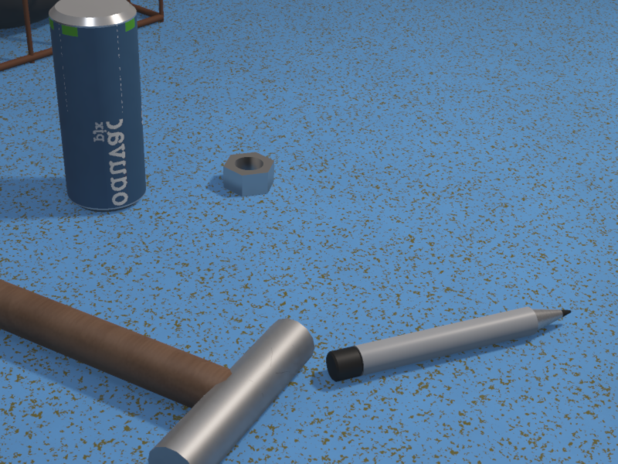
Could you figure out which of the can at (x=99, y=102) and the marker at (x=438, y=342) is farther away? can
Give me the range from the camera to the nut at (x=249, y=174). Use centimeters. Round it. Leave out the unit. 66
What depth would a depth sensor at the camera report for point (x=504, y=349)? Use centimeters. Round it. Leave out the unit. 53
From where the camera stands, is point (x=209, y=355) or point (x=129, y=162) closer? point (x=209, y=355)
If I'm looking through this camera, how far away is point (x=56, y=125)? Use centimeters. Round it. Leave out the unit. 75
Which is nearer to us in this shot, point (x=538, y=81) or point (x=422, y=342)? point (x=422, y=342)
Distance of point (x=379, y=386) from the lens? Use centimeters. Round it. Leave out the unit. 50
